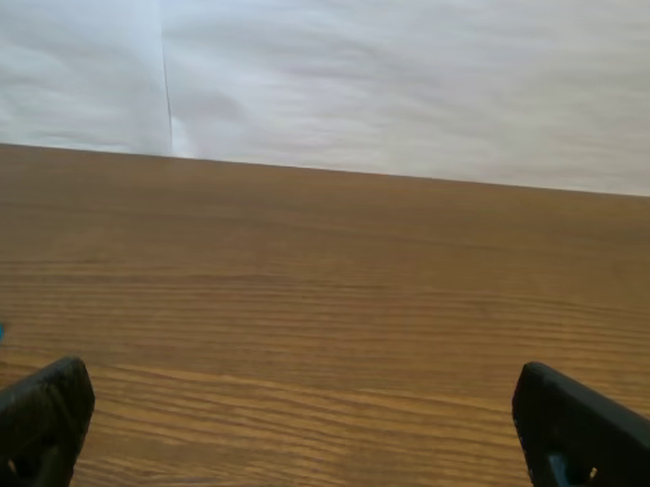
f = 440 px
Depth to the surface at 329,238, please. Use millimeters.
480mm.
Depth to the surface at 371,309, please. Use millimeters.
386mm.
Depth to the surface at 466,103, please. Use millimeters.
581mm.
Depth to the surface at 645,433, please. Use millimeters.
70mm.
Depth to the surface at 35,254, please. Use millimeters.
410mm.
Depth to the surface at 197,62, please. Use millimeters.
567mm.
